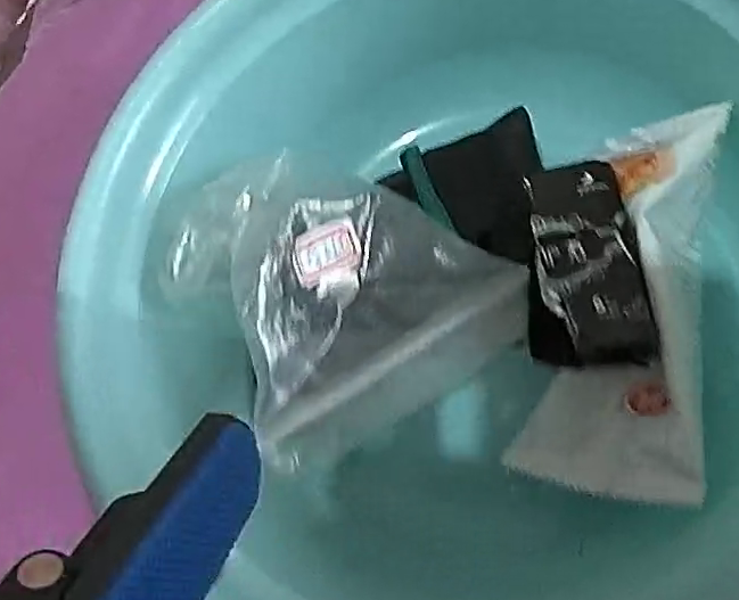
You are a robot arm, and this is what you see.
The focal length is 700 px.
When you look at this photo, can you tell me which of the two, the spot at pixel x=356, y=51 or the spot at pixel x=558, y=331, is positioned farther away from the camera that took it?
the spot at pixel x=356, y=51
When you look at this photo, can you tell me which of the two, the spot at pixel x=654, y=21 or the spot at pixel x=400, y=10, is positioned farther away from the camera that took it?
the spot at pixel x=400, y=10
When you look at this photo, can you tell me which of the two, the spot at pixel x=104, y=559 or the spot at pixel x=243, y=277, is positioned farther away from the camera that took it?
the spot at pixel x=243, y=277
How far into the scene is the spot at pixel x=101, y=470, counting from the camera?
0.205 m
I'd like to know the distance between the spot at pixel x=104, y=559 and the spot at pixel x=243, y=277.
0.139 m
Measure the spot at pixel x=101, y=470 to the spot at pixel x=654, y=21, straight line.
0.239 m
